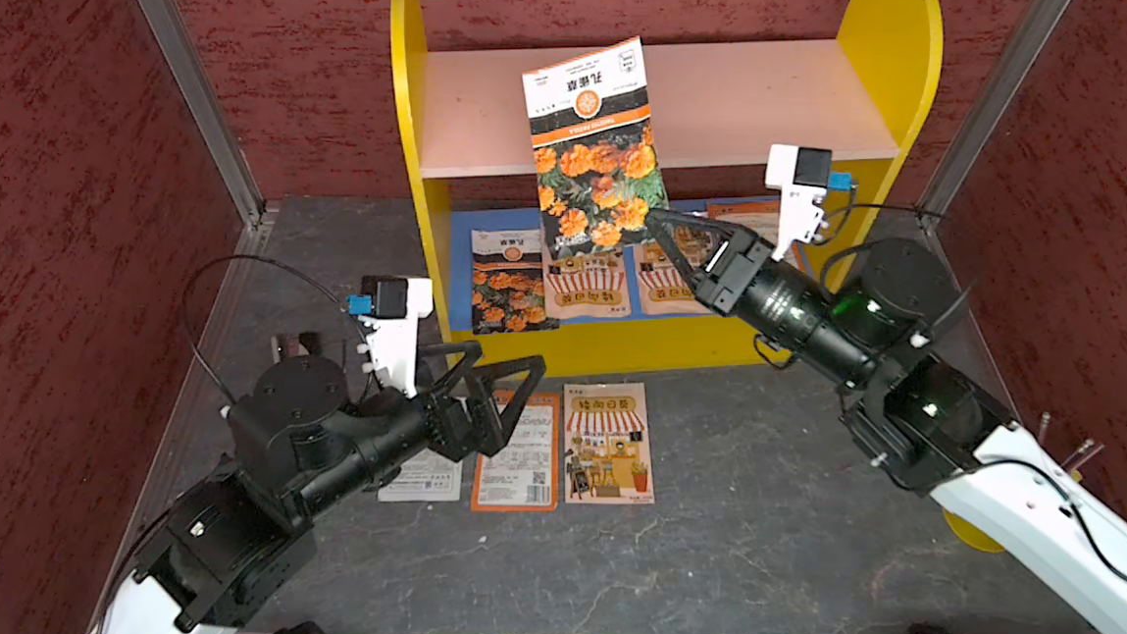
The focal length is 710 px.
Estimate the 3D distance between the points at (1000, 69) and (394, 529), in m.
1.06
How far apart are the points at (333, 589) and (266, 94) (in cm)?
72.1
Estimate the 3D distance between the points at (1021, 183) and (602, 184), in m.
0.78
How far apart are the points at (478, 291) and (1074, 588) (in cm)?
67.0
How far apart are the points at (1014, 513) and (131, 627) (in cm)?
55.2
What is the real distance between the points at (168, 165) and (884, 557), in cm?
109.0
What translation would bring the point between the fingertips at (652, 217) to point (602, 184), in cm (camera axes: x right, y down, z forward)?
-4.1, -3.0, 1.6
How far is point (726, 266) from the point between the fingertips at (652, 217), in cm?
7.9
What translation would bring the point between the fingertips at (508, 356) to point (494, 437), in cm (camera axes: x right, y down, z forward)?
-0.4, 5.0, -8.7
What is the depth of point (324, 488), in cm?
49.7
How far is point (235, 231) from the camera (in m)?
1.25
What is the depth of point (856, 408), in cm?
49.7
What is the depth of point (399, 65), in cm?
63.5
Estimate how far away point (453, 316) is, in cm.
90.2
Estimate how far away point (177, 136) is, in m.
1.04
